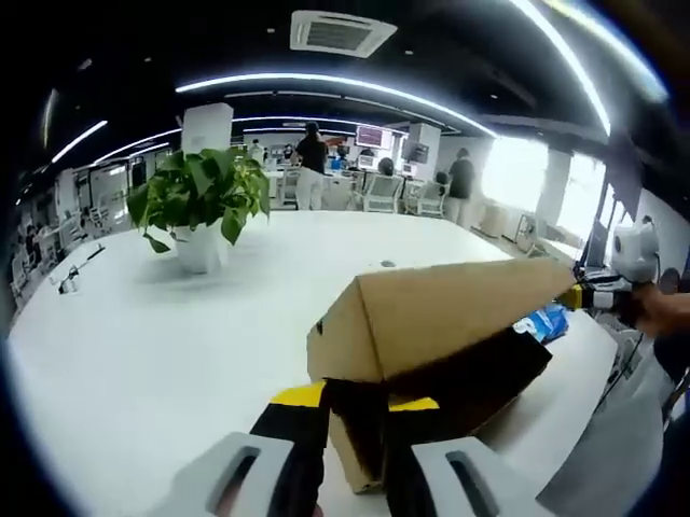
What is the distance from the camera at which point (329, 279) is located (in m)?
0.503

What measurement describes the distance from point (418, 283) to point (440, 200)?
334.9 centimetres

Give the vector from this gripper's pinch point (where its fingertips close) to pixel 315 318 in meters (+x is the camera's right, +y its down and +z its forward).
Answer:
(-0.067, 0.015, 0.261)

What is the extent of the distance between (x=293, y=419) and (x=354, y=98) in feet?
17.717

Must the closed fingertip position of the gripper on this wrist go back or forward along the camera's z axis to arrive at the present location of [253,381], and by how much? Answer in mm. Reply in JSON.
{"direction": "forward", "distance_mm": 131}

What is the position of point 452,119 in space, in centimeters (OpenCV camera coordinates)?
(220.0, -368.8, 385.4)

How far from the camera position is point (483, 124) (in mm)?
3499

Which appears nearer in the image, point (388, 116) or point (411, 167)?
point (411, 167)

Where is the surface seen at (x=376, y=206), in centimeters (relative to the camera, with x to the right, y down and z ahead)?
(26.5, -93.5, 274.1)

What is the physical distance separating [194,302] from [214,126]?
215.72 inches

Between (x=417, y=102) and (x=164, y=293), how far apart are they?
5.164 m

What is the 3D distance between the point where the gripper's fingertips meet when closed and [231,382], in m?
0.217

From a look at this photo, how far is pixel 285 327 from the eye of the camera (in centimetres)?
35.3

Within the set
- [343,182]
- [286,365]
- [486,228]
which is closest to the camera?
[286,365]

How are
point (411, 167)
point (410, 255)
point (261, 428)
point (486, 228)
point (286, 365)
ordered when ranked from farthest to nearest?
1. point (486, 228)
2. point (411, 167)
3. point (410, 255)
4. point (286, 365)
5. point (261, 428)

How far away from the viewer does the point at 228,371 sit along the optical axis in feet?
0.850

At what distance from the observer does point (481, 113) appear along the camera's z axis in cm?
326.4

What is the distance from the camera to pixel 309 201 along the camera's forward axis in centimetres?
264.2

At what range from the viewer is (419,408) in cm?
7.6

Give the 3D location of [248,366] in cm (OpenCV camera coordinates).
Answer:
(-14.8, 11.9, 27.4)

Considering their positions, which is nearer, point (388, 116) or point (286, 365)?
point (286, 365)

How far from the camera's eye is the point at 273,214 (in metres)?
0.917

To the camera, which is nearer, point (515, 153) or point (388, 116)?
point (515, 153)

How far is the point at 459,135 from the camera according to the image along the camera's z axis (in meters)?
4.541

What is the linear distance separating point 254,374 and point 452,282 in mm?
275

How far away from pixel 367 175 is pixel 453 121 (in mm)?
3244

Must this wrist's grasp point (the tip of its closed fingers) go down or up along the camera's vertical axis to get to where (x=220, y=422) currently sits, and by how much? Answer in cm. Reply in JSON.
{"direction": "down", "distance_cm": 11.6}
